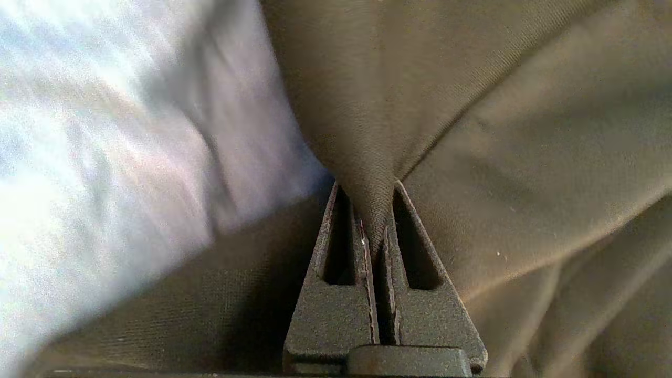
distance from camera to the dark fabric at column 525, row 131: 6.8 in
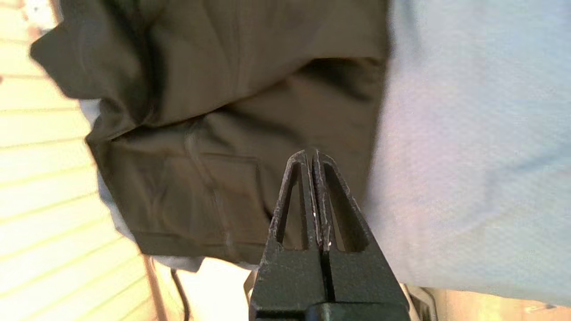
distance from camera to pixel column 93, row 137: 18.4 in
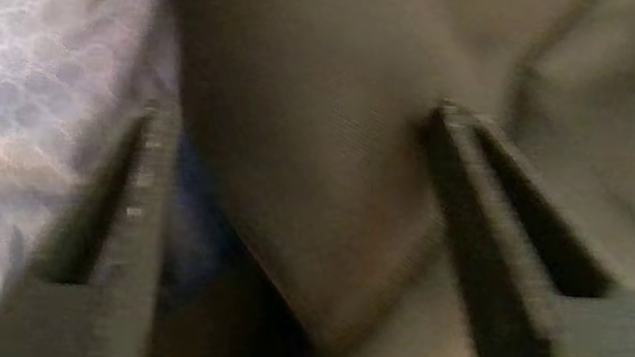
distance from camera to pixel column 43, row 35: 5.1 in
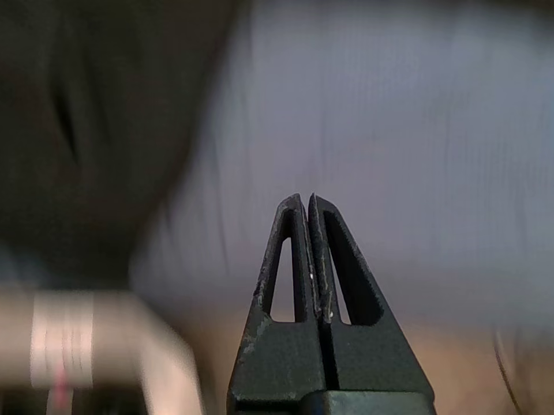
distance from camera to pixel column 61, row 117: 13.0 in
